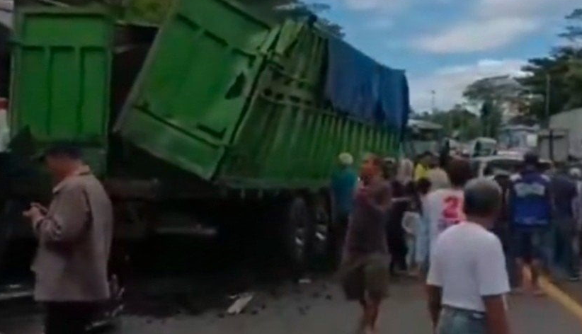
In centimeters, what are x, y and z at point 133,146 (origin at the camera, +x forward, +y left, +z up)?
(1496, 149, 19)

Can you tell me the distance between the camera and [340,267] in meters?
13.1

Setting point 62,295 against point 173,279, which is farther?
point 173,279

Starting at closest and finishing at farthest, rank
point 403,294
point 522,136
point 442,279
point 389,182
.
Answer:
point 442,279 < point 389,182 < point 403,294 < point 522,136

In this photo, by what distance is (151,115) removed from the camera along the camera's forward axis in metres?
14.9

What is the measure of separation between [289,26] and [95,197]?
8492mm

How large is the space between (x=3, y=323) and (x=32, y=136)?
3195 millimetres

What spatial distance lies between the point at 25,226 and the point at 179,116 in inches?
86.5

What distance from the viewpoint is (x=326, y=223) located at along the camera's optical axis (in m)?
20.9

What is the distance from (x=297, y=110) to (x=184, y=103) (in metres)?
2.94

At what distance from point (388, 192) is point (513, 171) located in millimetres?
10681

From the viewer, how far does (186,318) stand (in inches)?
565

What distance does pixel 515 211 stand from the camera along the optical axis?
17.5 metres

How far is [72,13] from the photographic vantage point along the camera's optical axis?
1515cm

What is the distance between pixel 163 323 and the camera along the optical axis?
45.8 feet

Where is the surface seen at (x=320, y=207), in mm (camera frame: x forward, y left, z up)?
(20820, -387, -536)

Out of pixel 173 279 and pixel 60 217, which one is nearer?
pixel 60 217

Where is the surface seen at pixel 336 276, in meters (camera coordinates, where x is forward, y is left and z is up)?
(18.51, -0.53, -1.28)

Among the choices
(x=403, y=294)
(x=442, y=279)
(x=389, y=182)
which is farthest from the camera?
(x=403, y=294)

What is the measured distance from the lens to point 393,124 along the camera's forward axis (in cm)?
2579

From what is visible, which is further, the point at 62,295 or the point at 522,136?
the point at 522,136

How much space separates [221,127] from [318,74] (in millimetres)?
3780

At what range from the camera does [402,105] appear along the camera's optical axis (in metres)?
26.7
